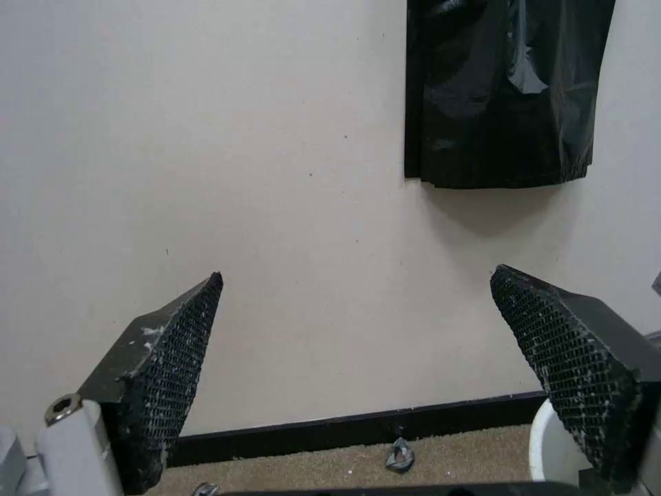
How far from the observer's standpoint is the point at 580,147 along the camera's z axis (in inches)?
19.67

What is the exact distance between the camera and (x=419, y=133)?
541mm

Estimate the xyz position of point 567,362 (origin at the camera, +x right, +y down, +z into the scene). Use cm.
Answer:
(6.4, 2.2, 9.2)

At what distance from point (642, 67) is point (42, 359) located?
3.570 feet

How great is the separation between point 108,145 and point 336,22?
390 millimetres

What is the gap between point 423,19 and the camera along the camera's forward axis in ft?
1.61

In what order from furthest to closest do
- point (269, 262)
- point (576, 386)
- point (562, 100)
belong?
point (269, 262), point (562, 100), point (576, 386)

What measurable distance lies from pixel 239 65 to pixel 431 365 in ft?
1.73

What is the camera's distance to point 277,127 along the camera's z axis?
0.54 meters

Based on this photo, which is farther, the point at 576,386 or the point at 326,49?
the point at 326,49

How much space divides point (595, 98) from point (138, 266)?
0.77 meters

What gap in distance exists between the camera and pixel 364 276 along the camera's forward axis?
610 mm

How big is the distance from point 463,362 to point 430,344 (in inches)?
2.87

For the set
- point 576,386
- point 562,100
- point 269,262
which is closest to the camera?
point 576,386

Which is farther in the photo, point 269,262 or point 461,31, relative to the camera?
point 269,262

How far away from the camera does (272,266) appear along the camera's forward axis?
0.60 meters

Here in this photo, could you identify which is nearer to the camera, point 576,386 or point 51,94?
point 576,386

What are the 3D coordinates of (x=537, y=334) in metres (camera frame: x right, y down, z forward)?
(0.064, 0.019, 0.105)

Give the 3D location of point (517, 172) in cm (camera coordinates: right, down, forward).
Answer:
(26.7, -8.8, 48.4)

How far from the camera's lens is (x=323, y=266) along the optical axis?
60.2cm

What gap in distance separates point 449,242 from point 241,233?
364mm

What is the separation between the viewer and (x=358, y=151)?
55.2 cm

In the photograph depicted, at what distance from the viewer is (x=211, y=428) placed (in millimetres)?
670
